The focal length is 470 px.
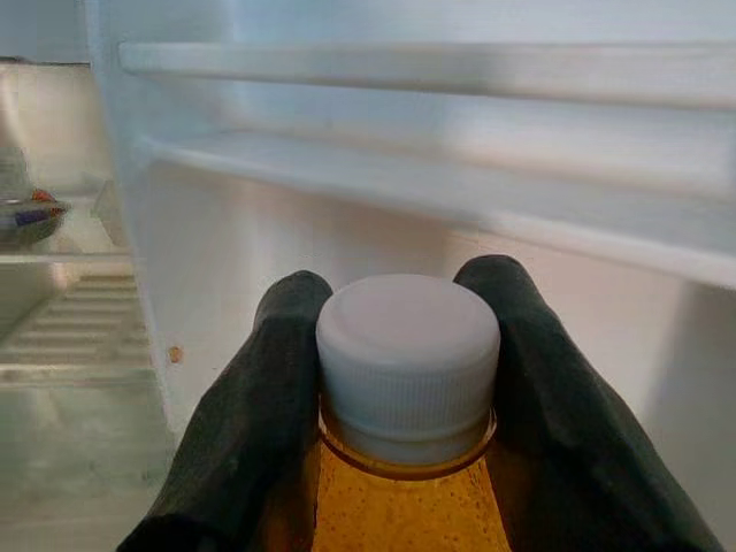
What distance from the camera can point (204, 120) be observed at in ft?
0.77

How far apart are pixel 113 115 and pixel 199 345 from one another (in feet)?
0.48

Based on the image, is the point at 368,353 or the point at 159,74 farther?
the point at 159,74

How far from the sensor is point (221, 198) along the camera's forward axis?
10.52 inches

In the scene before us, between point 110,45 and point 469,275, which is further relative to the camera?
point 110,45

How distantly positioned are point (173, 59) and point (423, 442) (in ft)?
0.67

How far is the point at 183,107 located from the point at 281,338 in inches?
7.94

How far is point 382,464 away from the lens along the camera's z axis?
0.222 ft

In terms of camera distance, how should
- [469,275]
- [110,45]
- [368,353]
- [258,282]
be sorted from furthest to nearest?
[258,282] > [110,45] > [469,275] > [368,353]

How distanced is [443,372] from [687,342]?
0.457 feet

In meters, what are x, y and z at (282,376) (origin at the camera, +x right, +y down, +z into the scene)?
(-0.011, 0.014, 0.061)

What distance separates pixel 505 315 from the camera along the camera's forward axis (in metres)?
0.07

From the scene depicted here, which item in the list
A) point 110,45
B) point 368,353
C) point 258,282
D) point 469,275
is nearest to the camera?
point 368,353

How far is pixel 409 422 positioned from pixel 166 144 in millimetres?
206

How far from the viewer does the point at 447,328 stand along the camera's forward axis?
0.07m

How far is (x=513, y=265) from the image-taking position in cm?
9.9

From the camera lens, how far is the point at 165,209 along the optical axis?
24.8 cm

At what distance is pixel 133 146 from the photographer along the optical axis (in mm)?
225

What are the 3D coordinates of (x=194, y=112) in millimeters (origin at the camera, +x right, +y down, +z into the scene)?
(-87, -81, 233)

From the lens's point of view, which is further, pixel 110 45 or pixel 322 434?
pixel 110 45

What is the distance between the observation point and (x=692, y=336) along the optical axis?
15.5 centimetres

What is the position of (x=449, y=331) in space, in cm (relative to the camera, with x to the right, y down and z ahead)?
(1.2, 0.9, 6.7)

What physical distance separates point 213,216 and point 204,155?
7.3 cm
